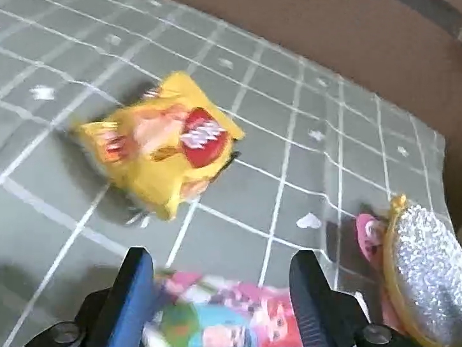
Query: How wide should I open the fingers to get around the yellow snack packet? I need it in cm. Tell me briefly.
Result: The yellow snack packet is approximately 6.3 centimeters in width.
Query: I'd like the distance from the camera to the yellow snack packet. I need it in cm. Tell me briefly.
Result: In camera coordinates, the yellow snack packet has a depth of 21.0 centimeters.
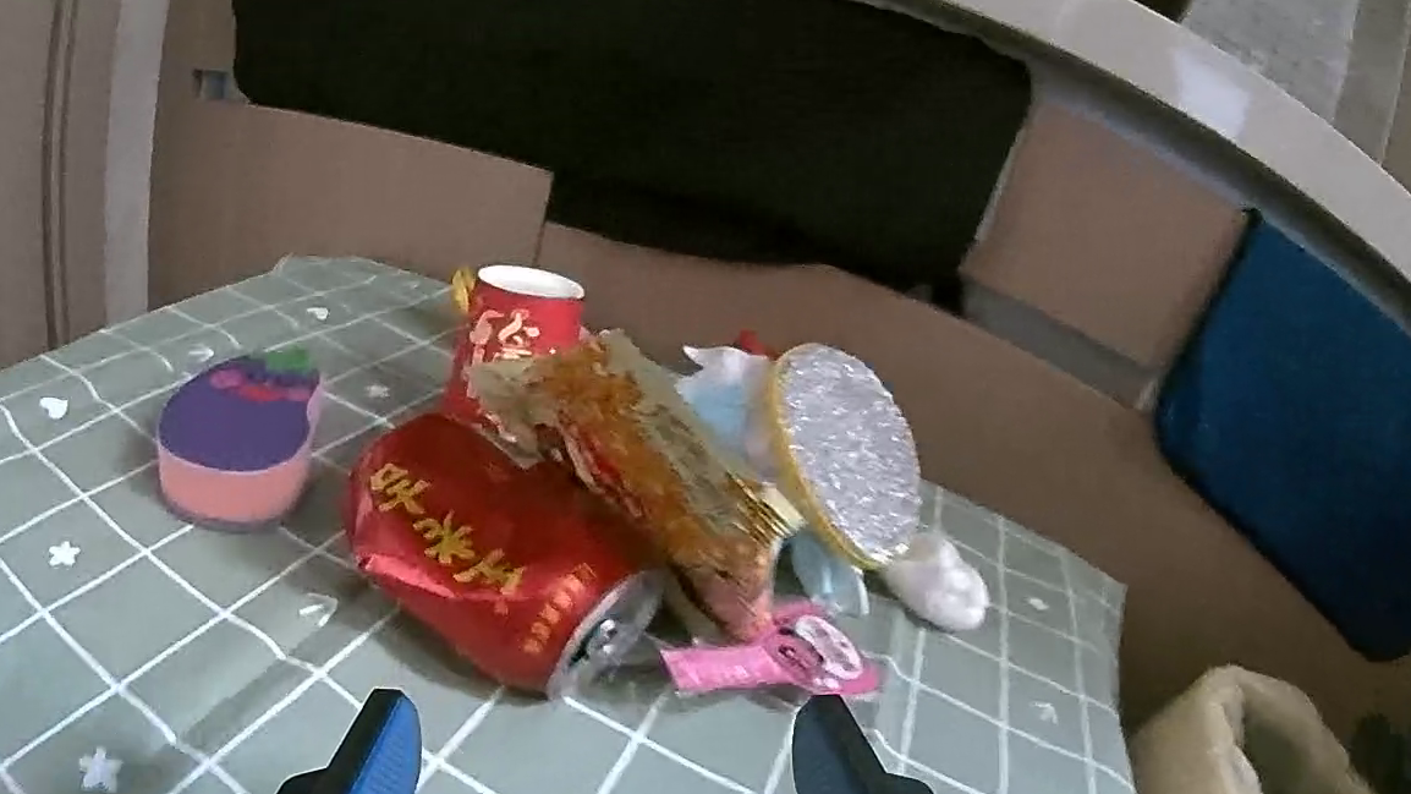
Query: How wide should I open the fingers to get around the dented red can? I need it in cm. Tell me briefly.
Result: The dented red can is approximately 6.8 centimeters in width.
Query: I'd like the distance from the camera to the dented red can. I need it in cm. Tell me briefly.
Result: In camera coordinates, the dented red can has a depth of 22.7 centimeters.
